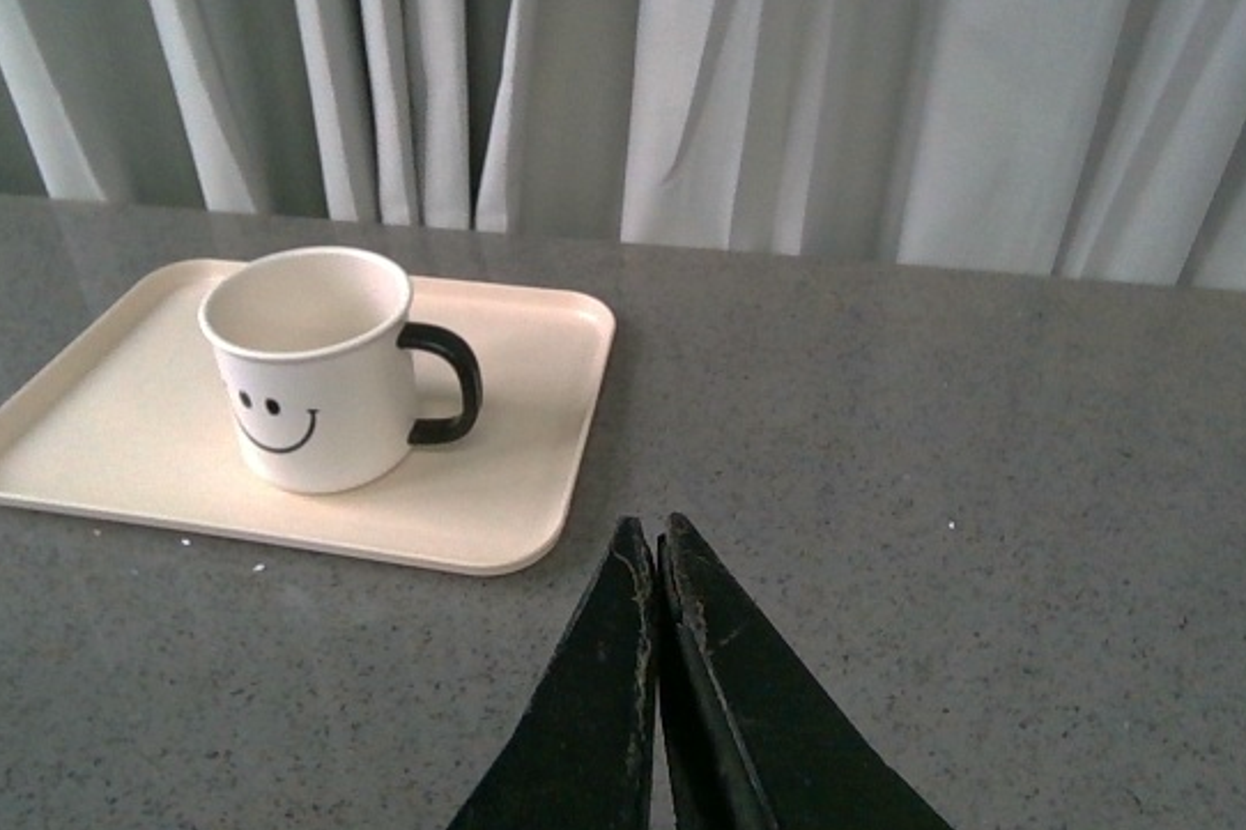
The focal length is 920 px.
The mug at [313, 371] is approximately 96 millimetres in width.
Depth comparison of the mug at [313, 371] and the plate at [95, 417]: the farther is the plate.
